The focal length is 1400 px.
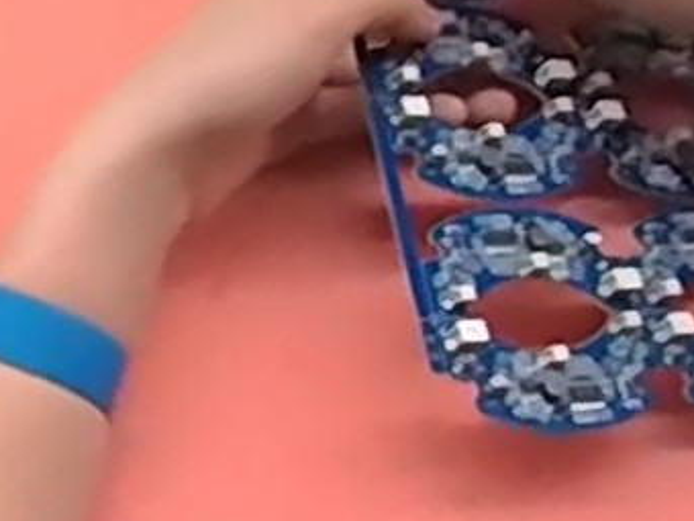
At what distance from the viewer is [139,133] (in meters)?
0.362

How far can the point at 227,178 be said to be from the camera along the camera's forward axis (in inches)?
15.67

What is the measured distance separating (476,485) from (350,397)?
1.70 inches

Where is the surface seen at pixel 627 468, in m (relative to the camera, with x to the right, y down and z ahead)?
(0.078, 0.058, 0.409)

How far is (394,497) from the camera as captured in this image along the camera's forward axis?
402mm

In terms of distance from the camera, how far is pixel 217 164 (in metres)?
0.390

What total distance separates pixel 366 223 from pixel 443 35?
0.061 m

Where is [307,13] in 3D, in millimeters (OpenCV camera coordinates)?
(-11, -66, 372)

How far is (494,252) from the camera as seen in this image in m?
0.396

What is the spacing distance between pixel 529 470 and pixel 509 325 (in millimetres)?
46

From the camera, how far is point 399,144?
1.323 feet

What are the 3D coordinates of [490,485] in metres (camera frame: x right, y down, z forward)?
(0.040, 0.063, 0.403)

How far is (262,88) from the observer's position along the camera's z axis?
0.373m

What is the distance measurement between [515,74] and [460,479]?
123mm

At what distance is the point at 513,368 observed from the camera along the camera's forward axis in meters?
0.378

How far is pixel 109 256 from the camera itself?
15.18 inches

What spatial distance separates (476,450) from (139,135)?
132 millimetres
